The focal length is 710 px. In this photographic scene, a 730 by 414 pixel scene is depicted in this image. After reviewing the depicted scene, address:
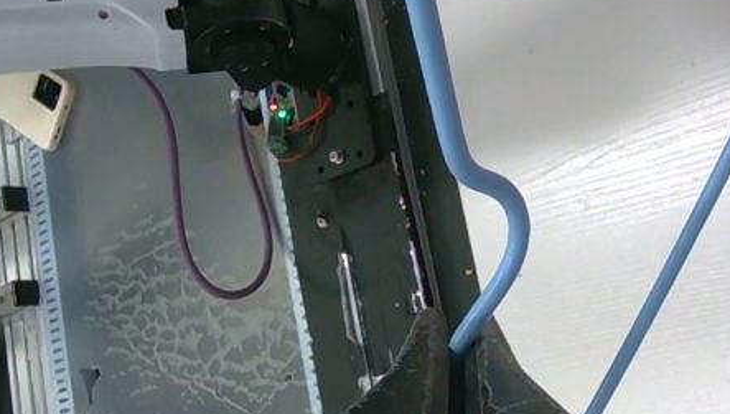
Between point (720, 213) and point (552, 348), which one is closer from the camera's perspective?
point (720, 213)

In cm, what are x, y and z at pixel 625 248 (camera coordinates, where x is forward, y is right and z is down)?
(42.3, 16.1, 2.5)

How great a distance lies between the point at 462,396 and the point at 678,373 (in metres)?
0.35

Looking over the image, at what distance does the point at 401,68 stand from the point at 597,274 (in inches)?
8.76

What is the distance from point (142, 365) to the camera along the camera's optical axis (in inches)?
28.09

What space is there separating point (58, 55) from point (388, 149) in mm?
220

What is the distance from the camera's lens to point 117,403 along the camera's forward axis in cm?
73.6

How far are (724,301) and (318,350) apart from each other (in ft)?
1.02

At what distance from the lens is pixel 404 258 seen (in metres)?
0.53

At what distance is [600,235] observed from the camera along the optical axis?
434 millimetres

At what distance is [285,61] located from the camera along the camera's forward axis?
513 mm

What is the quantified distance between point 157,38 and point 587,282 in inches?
12.01

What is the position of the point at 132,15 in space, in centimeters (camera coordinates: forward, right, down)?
(45.0, -13.5, -11.3)

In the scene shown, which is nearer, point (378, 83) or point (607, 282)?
point (607, 282)

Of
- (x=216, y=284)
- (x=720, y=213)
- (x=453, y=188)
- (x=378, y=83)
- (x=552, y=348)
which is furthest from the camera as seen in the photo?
(x=216, y=284)

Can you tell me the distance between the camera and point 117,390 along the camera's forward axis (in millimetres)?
737

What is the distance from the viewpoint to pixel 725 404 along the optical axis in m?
0.38

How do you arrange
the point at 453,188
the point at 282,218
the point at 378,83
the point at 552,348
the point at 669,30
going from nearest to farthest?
the point at 669,30 → the point at 552,348 → the point at 453,188 → the point at 378,83 → the point at 282,218

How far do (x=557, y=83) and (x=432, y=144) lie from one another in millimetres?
108

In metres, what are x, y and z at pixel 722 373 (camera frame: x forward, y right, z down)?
(0.381, 0.206, 0.096)

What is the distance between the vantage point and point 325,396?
0.56 meters

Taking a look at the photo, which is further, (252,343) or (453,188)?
(252,343)

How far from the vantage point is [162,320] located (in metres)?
0.70
